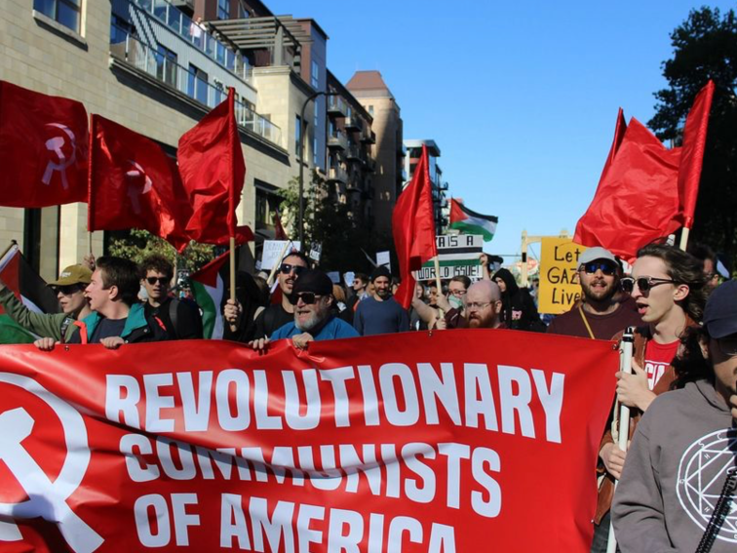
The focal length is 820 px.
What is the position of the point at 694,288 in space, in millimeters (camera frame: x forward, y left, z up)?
(3301, -1315, -47)

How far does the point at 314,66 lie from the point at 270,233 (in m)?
16.6

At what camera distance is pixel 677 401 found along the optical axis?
234 centimetres

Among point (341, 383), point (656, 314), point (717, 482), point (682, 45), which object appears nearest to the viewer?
point (717, 482)

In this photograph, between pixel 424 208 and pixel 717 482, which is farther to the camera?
pixel 424 208

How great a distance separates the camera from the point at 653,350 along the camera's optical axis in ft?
11.0

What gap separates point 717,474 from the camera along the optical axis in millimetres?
2188

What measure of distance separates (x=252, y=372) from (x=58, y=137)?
3.01m

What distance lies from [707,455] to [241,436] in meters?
2.42

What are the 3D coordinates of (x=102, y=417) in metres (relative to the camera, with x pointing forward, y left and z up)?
(4.19, 1.37, -0.73)

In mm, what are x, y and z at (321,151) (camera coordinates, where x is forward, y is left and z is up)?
(50637, 2937, 7744)

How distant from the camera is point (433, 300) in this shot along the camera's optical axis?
11179 millimetres

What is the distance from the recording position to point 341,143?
58050 mm

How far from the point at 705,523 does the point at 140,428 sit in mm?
2822

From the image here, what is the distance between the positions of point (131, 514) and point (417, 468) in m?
1.45

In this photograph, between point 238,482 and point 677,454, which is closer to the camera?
point 677,454

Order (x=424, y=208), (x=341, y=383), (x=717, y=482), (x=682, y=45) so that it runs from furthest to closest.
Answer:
(x=682, y=45)
(x=424, y=208)
(x=341, y=383)
(x=717, y=482)

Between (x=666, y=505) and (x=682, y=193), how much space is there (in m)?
3.05

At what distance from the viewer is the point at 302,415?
13.2 ft

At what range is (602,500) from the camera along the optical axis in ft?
10.8

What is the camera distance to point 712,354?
7.51ft

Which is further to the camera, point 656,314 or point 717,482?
point 656,314

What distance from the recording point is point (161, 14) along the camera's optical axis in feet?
92.3
